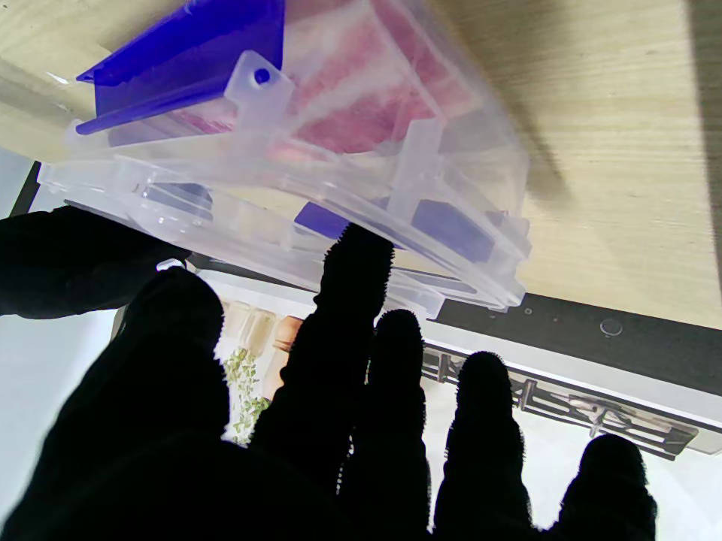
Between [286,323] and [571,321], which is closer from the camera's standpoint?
[571,321]

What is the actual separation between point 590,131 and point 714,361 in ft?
1.36

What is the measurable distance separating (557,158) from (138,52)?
0.18 m

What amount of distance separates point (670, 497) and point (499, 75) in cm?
47.4

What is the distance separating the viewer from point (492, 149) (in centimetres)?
15.7

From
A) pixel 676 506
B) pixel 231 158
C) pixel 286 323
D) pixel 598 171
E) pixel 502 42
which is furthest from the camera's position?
pixel 286 323

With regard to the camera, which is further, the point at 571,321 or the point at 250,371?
the point at 250,371

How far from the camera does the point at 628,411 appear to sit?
1.487 feet

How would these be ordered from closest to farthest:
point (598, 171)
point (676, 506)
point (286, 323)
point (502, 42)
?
point (502, 42) < point (598, 171) < point (676, 506) < point (286, 323)

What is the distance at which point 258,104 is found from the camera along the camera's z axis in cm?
9.3

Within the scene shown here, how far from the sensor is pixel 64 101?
0.30m

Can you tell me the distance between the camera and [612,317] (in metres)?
0.48

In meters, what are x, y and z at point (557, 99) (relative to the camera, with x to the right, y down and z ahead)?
(0.069, -0.060, 0.147)

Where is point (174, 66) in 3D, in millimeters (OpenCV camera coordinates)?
(-66, -72, 143)

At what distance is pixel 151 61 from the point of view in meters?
0.15

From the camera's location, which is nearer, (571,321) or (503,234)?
(503,234)

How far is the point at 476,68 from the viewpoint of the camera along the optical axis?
143mm

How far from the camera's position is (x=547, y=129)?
0.17 meters

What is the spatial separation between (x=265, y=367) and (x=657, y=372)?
21.94 inches

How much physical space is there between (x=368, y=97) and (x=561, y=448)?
490 mm

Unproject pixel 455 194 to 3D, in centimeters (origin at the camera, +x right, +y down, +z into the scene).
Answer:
(2.7, -2.2, 11.9)

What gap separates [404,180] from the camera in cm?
10.4

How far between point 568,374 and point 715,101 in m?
0.43
